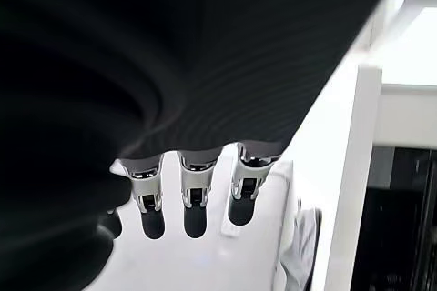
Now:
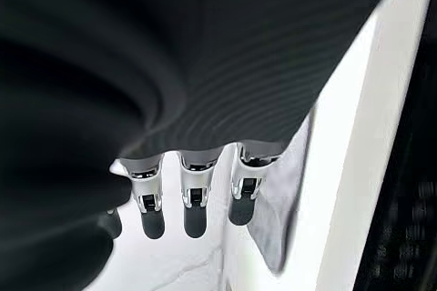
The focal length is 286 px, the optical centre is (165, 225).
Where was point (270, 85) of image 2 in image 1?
on the gripper
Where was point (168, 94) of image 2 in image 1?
on the gripper
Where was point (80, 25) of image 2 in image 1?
on the gripper
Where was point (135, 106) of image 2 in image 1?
on the gripper
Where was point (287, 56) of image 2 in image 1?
on the gripper
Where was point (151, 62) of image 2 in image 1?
on the gripper
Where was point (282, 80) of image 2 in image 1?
on the gripper
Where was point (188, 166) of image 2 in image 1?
on the gripper
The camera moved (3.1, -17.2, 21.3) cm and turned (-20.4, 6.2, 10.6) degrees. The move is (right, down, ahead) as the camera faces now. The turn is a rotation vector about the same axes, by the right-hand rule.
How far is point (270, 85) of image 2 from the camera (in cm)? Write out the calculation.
Same point in image 1: it moves with the camera, so can't triangulate
Depth ≈ 7.3 cm
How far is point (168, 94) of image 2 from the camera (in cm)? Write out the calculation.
Same point in image 1: it moves with the camera, so can't triangulate
Depth ≈ 6.5 cm
